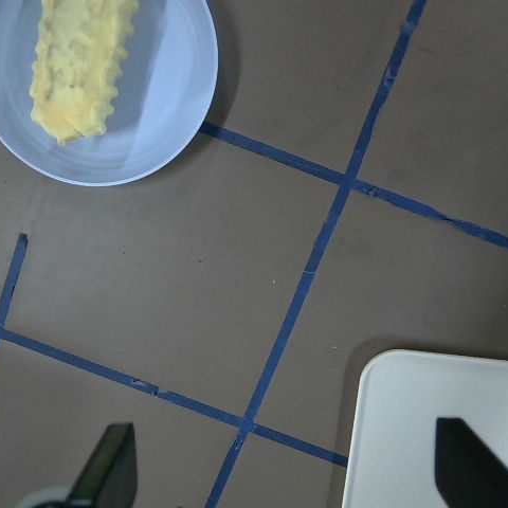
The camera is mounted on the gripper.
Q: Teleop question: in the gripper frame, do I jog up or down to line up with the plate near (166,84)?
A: up
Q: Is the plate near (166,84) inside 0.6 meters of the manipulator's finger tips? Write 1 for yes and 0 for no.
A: 1
